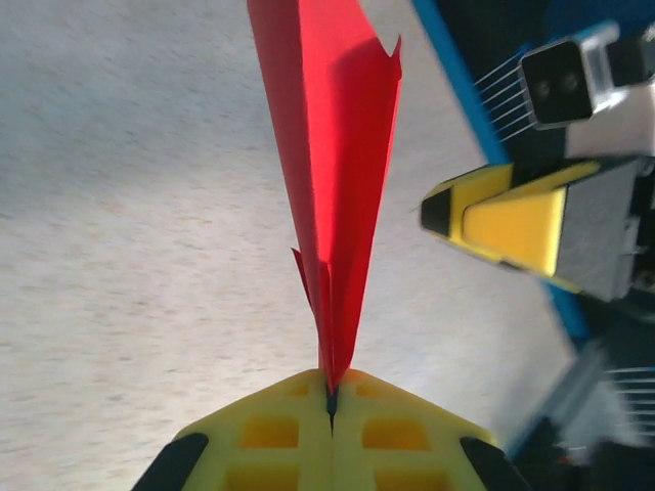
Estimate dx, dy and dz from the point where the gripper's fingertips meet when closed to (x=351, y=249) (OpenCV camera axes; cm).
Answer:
(0.5, -3.3, 1.4)

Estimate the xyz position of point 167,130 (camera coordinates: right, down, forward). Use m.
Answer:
(-0.140, -0.100, 0.348)

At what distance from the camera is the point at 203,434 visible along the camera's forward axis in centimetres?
6.2

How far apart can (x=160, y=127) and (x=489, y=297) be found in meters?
0.449

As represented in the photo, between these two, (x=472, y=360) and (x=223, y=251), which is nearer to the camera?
(x=223, y=251)

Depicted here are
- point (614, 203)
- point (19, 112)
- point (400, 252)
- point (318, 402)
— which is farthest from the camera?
point (400, 252)

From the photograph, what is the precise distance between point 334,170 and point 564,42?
0.547 feet

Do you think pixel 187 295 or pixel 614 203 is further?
pixel 187 295

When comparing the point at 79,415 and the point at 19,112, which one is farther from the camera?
the point at 19,112

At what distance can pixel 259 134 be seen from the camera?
402 millimetres

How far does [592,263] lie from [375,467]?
0.153 metres

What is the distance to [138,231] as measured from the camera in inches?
12.21

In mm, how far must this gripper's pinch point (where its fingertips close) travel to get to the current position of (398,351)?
346

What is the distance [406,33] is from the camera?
61.6cm

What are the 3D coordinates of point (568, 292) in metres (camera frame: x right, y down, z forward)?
(0.409, 0.080, 0.671)

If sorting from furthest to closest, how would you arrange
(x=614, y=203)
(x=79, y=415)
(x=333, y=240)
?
(x=79, y=415) → (x=614, y=203) → (x=333, y=240)

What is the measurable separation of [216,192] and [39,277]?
0.149m

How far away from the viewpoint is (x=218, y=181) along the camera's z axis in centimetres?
36.1

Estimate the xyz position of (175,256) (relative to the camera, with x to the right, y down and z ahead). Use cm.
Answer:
(-12.3, 0.9, 32.1)

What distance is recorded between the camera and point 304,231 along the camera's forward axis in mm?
106

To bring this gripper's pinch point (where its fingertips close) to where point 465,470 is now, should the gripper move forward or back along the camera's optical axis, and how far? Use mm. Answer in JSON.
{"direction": "back", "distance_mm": 39}

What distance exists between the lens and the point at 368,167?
0.395 feet

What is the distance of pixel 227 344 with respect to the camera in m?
0.324

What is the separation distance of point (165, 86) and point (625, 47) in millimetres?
339

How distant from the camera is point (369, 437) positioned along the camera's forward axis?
2.67 inches

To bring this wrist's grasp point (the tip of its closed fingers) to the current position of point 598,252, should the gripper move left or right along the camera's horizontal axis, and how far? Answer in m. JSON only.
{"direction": "right", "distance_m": 0.112}

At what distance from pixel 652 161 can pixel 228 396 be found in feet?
0.995
